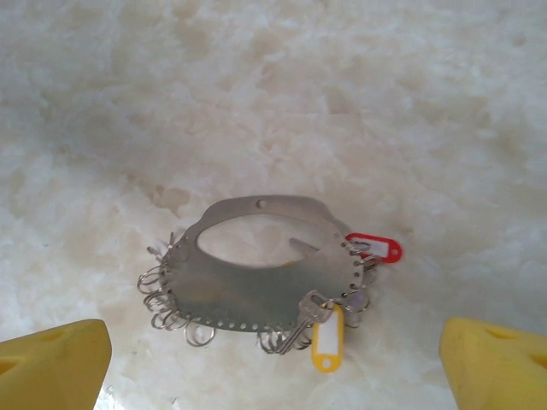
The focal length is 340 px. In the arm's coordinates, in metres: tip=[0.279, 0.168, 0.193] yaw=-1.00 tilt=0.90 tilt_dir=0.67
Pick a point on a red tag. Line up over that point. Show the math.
Red tag: at (376, 249)
Where the gripper would land: (303, 357)
Gap right in the picture ≈ 0.065 m
Gap up in the picture ≈ 0.083 m
Picture right, in the arm's axes = (cos(yaw), sin(yaw)) = (cos(-1.00), sin(-1.00)) = (0.540, -0.841)
Picture up, in the arm's axes = (-sin(yaw), cos(yaw)) = (0.841, 0.540)
Move = gap right * picture right + gap up * picture up = 0.065 * (0.540, -0.841) + 0.083 * (0.841, 0.540) = (0.105, -0.010) m
Goal = tip + move = (0.279, 0.168) + (0.105, -0.010) = (0.384, 0.158) m
Length of the move = sqrt(0.105^2 + (-0.010)^2) = 0.105 m
Lined up to begin with (within 0.02 m)? 0.105 >= 0.02, so no
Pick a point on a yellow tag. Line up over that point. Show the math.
Yellow tag: at (326, 343)
Where the gripper would land: (303, 357)
Gap right in the picture ≈ 0.018 m
Gap up in the picture ≈ 0.008 m
Picture right, in the arm's axes = (cos(yaw), sin(yaw)) = (cos(-1.00), sin(-1.00)) = (0.540, -0.841)
Picture up, in the arm's axes = (-sin(yaw), cos(yaw)) = (0.841, 0.540)
Move = gap right * picture right + gap up * picture up = 0.018 * (0.540, -0.841) + 0.008 * (0.841, 0.540) = (0.016, -0.011) m
Goal = tip + move = (0.279, 0.168) + (0.016, -0.011) = (0.295, 0.157) m
Length of the move = sqrt(0.016^2 + (-0.011)^2) = 0.019 m
Lined up to begin with (within 0.02 m)? 0.019 < 0.02, so yes
